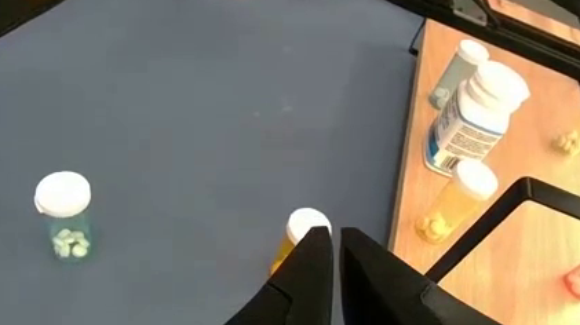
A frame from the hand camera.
From the image, estimate how long the yellow bottle at <471, 186> really is. I need it in m.

approx. 0.064 meters

Does a 0.013 meters opening suffice to grasp the yellow bottle at <471, 186> across its width? Reply YES or NO.

NO

Report the depth value at the yellow bottle at <471, 186>. I need it in m.

approx. 0.264 meters

